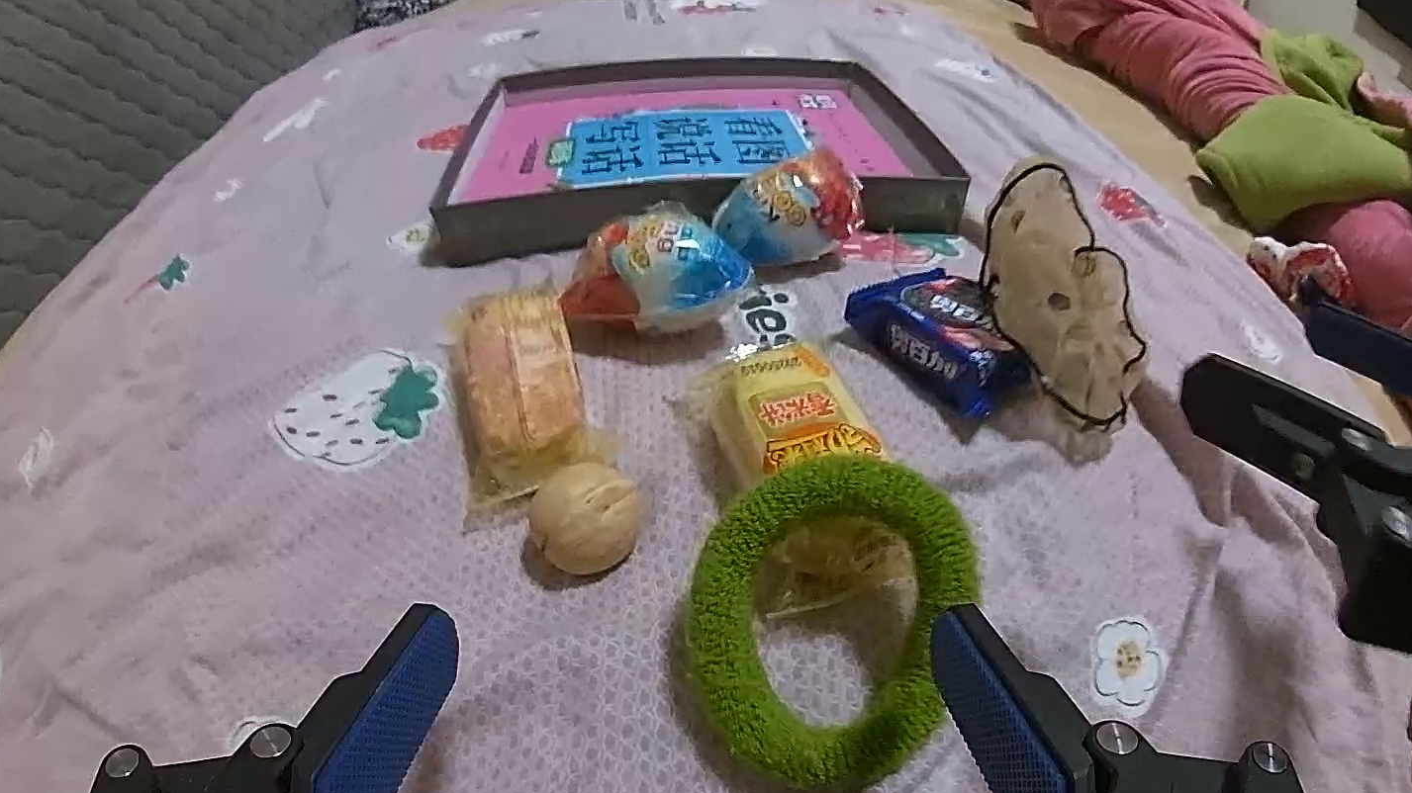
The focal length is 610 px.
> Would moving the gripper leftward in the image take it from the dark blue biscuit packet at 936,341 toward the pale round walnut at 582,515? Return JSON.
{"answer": "yes"}
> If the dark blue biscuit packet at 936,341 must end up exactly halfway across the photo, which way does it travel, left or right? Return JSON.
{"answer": "left"}
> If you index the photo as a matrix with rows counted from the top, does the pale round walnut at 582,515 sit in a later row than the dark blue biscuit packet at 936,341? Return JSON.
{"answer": "yes"}
